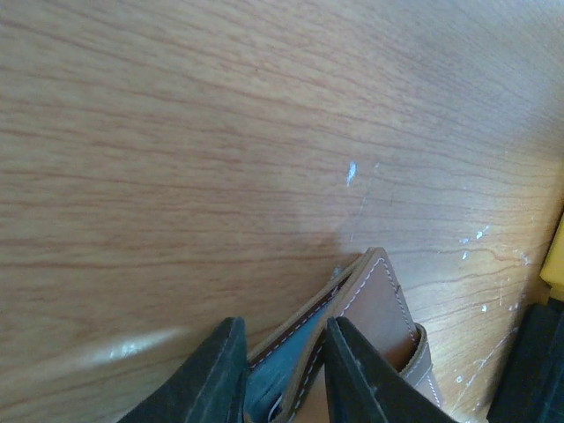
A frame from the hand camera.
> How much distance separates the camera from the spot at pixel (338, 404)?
8.0 centimeters
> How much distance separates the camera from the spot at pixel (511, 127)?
18.4 centimeters
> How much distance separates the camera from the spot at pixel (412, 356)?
13.1 centimeters
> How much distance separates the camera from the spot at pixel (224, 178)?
8.5 centimeters
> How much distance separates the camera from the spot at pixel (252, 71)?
8.4 centimeters
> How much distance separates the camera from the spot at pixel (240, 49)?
8.1 centimeters
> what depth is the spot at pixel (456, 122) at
14.8 centimeters
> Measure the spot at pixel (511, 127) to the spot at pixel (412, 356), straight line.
13.6 centimeters
